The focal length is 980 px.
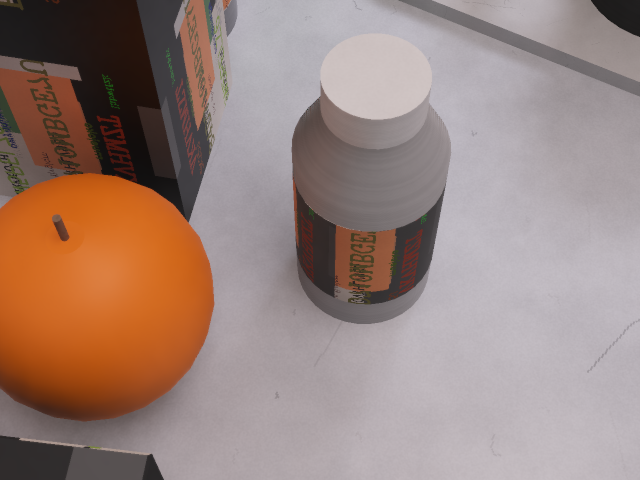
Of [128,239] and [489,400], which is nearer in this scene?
[128,239]

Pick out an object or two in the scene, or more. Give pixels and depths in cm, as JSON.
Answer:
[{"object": "bottle", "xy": [369, 180], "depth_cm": 27.2}]

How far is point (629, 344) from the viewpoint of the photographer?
1.095ft

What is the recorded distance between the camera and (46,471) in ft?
0.771

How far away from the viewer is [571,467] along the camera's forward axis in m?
0.312

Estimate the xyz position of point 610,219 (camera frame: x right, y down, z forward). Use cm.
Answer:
(10.7, -0.8, 36.0)

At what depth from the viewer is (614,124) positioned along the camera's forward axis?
1.254 feet

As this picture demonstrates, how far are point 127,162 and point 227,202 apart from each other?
4.8cm

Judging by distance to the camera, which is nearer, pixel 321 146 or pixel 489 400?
pixel 321 146

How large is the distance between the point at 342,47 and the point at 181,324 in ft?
0.300

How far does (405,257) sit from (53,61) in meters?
0.121

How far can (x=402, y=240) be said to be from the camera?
294mm

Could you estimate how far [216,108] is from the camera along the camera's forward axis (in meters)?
0.372

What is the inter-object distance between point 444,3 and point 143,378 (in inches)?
8.34

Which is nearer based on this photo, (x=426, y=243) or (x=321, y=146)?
(x=321, y=146)

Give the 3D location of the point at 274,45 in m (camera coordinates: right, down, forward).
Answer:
(-0.019, -0.080, 0.404)

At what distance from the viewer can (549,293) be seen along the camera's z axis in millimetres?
344

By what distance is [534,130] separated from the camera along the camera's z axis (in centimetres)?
38.1
